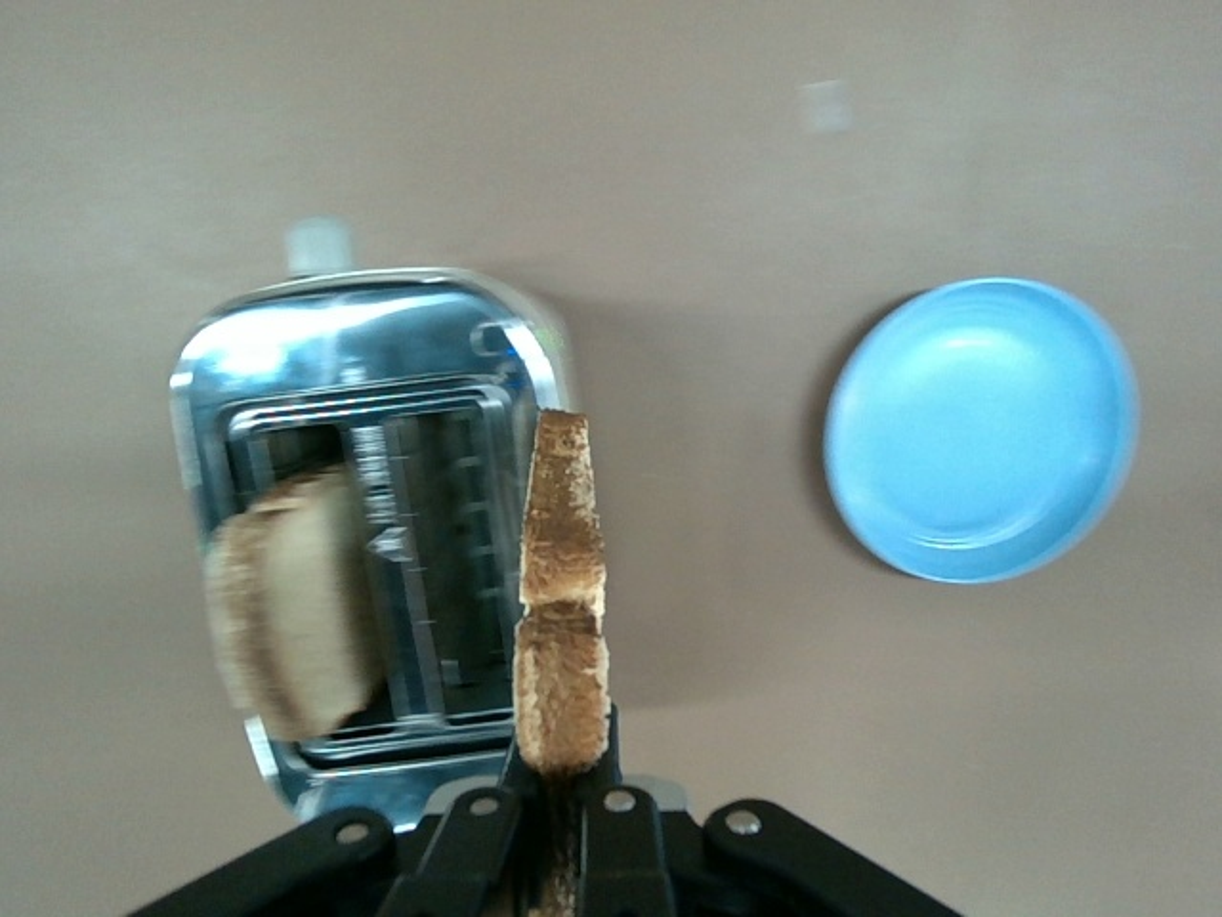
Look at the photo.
the blue plate width (real) (cm) ... 20.6
the blue plate z distance from camera (cm) ... 49.0
